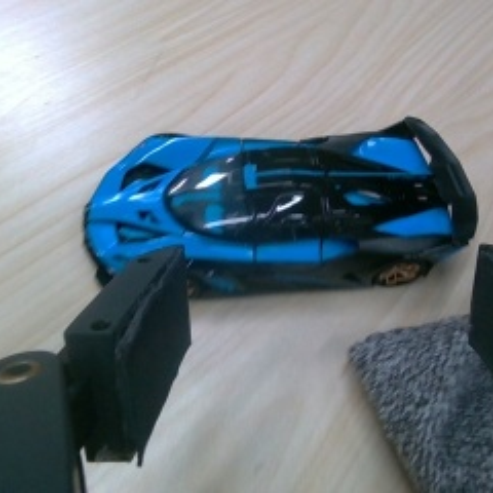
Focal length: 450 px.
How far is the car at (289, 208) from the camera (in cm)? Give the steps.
Actual span ≈ 15.0 cm
Edges: (86, 222), (473, 196)
Span in the image = √((473 − 86)² + (222 − 196)²) = 388 px
Distance from the camera = focal length × actual span ÷ span in the image = 450 × 15.0 ÷ 388 = 17.4 cm
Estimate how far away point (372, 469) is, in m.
0.149
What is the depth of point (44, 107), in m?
0.215
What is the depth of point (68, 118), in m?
0.213
